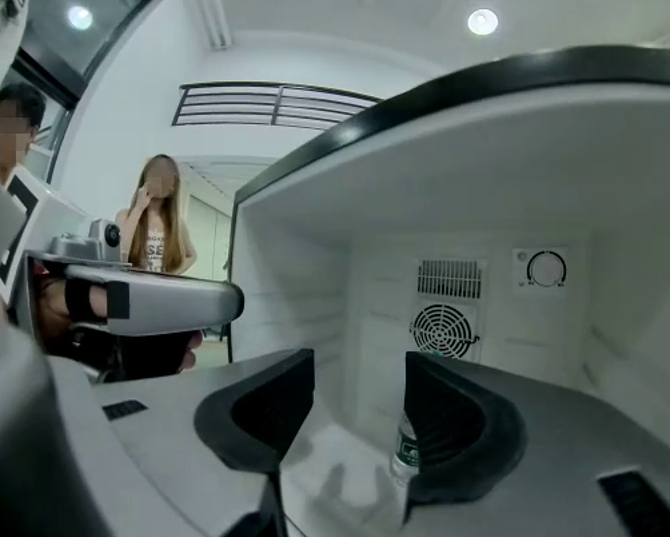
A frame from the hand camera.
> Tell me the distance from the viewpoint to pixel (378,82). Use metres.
Roughly 2.395 metres from the viewpoint.
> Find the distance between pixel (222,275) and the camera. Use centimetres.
I'd say 493.6 centimetres.
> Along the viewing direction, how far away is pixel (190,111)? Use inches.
Roughly 82.1 inches.
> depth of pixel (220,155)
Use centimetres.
Somewhere near 208.5 centimetres.
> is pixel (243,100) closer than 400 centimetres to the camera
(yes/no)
Yes.
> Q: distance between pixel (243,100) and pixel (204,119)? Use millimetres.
Best guess: 588 millimetres.
